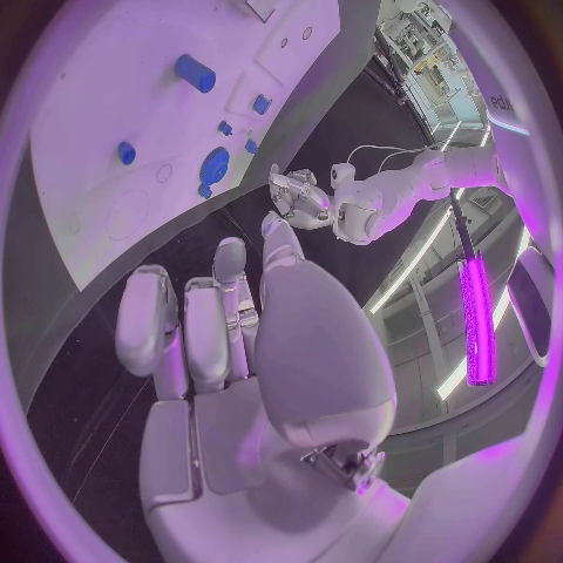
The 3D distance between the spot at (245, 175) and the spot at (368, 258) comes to 42.8in.
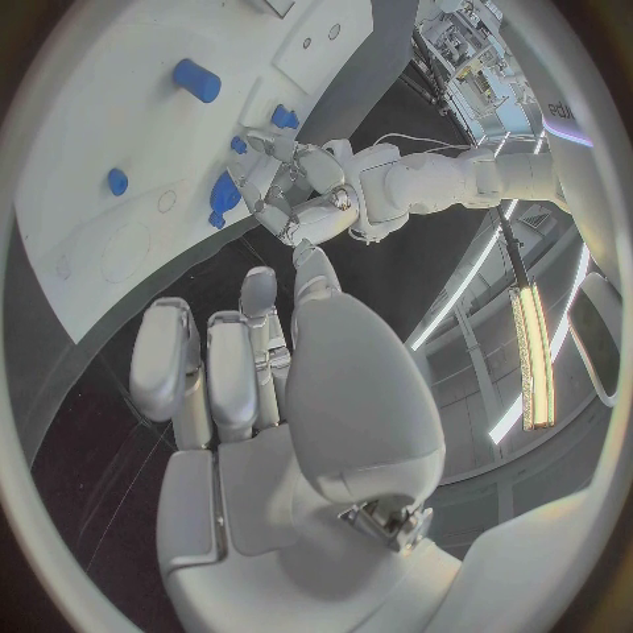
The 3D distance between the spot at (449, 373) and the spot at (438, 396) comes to 12.3in.
